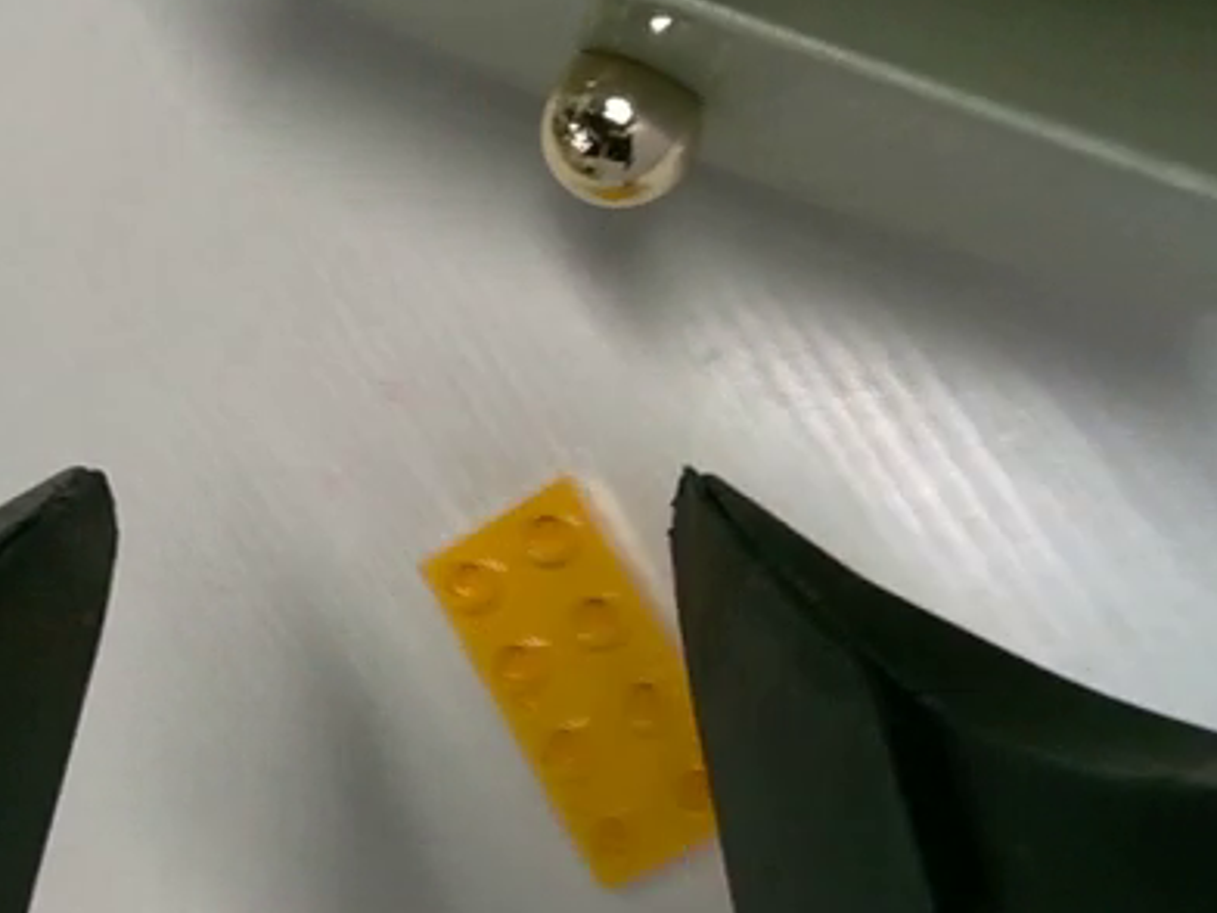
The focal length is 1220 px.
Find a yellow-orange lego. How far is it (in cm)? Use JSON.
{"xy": [569, 644], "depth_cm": 20.8}
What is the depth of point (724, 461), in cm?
22.2
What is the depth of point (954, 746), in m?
0.07
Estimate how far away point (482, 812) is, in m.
0.23
